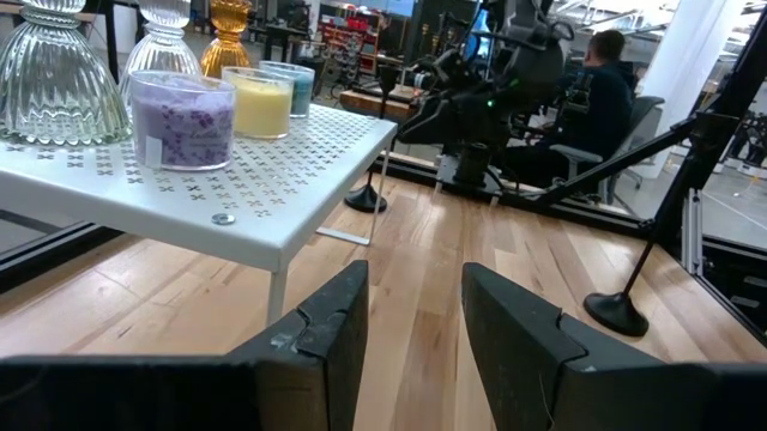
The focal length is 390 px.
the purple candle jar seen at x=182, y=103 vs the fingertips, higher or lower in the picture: Higher.
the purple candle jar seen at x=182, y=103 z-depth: 0.205 meters.
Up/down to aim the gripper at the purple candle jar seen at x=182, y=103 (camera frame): Up.
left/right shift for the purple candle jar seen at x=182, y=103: Left 0.119 meters.
